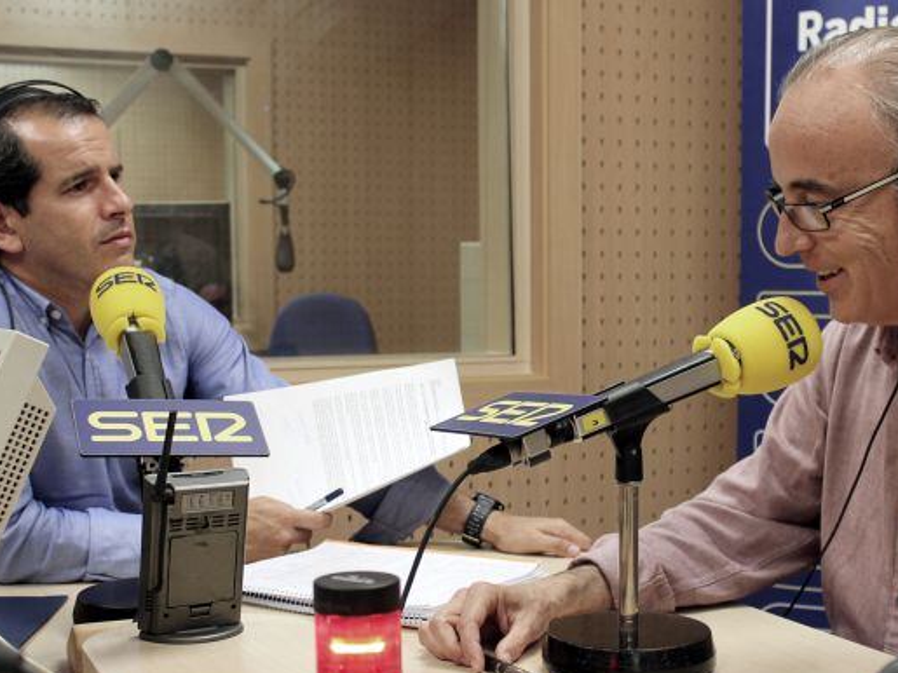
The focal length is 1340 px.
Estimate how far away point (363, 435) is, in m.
1.725
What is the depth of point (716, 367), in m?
1.214
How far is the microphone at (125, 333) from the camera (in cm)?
155.1
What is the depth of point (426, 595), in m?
1.636
